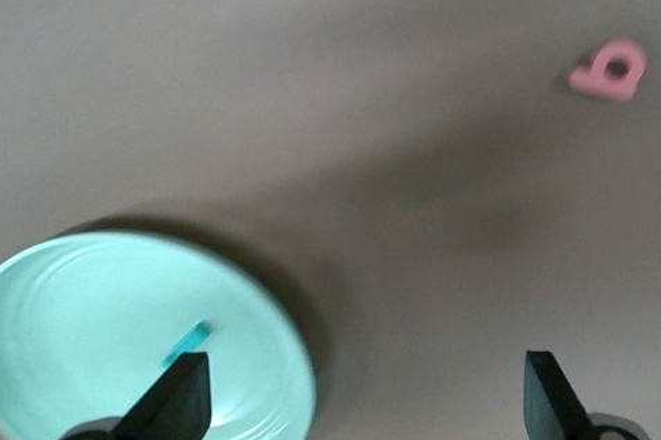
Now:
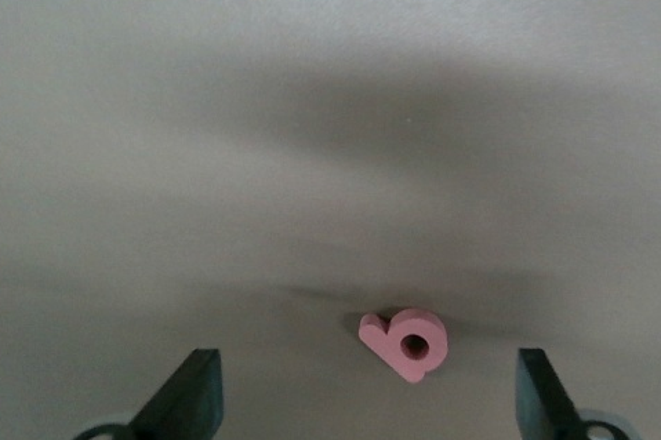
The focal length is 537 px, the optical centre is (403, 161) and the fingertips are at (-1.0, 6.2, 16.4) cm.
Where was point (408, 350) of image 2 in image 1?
[612, 75]
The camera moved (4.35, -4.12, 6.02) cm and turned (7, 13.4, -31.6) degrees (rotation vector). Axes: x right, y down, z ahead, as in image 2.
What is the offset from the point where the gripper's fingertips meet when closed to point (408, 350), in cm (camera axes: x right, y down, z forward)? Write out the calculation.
Match in image 1: (612, 75)
Lens distortion: small
Without the rotation = (612, 75) rotated by (-7, -13.4, 31.6) degrees = (478, 223)
Disparity in y = 223 − 350 = -127 px
Pixels from centre = 223 − 161 = 62 px
Depth = (focal length × move down − pixels from centre × move ahead) / disparity = (537 × (-4.12) − 62 × 6.02) / (-127) = (-2212.44 − 373.24) / (-127) = -2585.68 / (-127) = 20.4 cm
Right of the camera = (x − centre x) × depth / focal length = (408 − 403) × 20.4 / 537 = 0.2 cm
Down from the camera = (y − centre y) × depth / focal length = (350 − 161) × 20.4 / 537 = 7.2 cm
Offset = (right, down, depth) − fingertips = (0.2, 7.2, 20.4) − (-1.0, 6.2, 16.4) = (1.2, 1.0, 4.0) cm
If I closed now, would that point be between the fingertips? no
